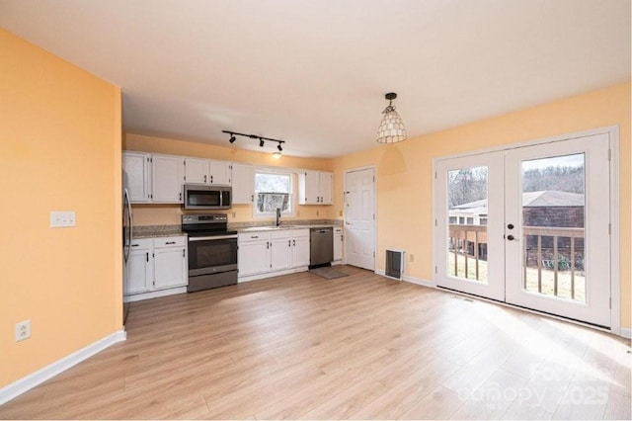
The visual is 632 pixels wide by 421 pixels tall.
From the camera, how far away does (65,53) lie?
2.06 m

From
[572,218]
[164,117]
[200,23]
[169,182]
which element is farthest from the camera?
[169,182]

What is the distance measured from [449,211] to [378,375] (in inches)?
112

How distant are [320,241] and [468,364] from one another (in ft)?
12.0

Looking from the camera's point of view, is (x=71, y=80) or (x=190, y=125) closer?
(x=71, y=80)

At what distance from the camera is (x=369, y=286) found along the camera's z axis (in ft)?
14.1

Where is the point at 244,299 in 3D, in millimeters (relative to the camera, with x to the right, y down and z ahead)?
(-1026, 1281, 3688)

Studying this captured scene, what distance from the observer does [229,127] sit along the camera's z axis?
3908 millimetres

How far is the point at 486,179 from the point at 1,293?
16.3 ft

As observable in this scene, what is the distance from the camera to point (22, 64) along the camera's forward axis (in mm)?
1888

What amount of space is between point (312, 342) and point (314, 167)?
4.48 meters

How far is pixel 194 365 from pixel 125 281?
6.93 feet

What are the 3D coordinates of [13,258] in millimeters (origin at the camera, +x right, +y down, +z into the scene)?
(-2171, 343, 1846)

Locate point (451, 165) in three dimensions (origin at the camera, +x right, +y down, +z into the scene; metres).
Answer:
(2.07, -0.69, 3.93)

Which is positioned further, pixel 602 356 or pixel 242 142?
pixel 242 142

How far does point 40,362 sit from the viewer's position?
1975 mm

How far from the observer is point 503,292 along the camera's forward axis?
344 centimetres

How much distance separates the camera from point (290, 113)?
3342 mm

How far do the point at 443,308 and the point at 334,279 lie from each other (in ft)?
6.31

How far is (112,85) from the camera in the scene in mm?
2547

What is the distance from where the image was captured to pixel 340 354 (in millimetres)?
2299

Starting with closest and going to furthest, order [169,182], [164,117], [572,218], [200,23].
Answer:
[200,23] → [572,218] → [164,117] → [169,182]

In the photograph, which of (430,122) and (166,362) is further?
(430,122)
